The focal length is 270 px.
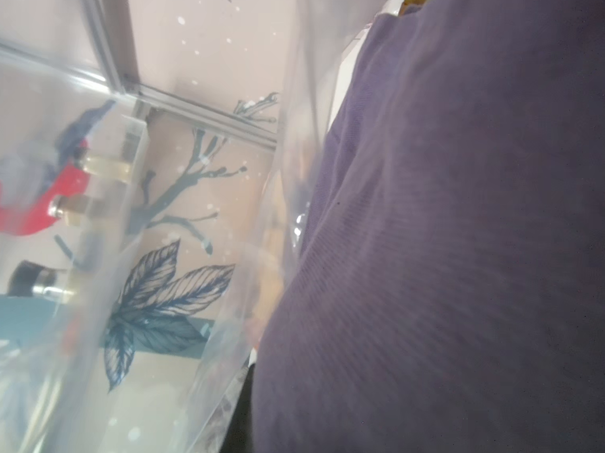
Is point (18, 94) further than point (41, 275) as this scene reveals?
Yes

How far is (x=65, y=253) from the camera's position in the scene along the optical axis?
0.520 m

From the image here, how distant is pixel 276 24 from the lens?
17.38 inches

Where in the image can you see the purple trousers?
(468,255)

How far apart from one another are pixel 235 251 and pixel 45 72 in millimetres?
575

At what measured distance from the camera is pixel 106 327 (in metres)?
0.537

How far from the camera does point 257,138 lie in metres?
0.711

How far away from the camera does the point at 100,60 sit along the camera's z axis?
471 millimetres

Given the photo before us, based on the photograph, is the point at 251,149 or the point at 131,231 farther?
the point at 251,149

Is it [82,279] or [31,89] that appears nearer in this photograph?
[82,279]

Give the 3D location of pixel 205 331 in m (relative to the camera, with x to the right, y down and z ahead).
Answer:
(-0.234, 0.234, 0.621)

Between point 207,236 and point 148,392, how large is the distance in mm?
347

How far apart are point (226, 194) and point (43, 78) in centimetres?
47.2

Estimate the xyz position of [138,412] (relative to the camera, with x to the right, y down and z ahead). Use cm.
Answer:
(-35.7, 37.5, 54.4)

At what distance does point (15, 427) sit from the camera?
0.453m

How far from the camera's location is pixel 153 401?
1.833ft

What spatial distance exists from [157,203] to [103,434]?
0.468 m

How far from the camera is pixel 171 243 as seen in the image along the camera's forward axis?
61.0 centimetres
